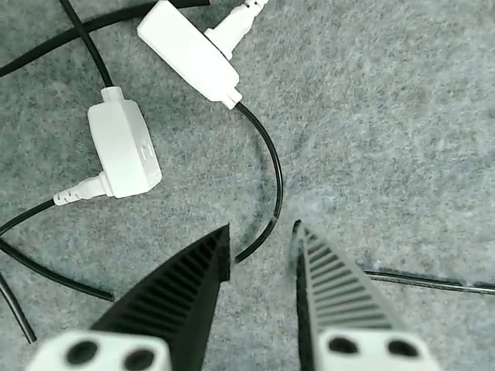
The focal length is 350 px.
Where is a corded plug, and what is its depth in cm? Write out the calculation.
Position in the image: (131, 171)
Edge pixels: (97, 104), (108, 195)
Span in pixels = √((108 - 97)² + (195 - 104)²) = 92 px
Actual span ≈ 4.6 cm
Distance = focal length · actual span / span in pixels = 350 · 4.6 / 92 = 17.5 cm
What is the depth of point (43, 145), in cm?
20.6
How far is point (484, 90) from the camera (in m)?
0.17
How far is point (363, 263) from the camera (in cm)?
20.6
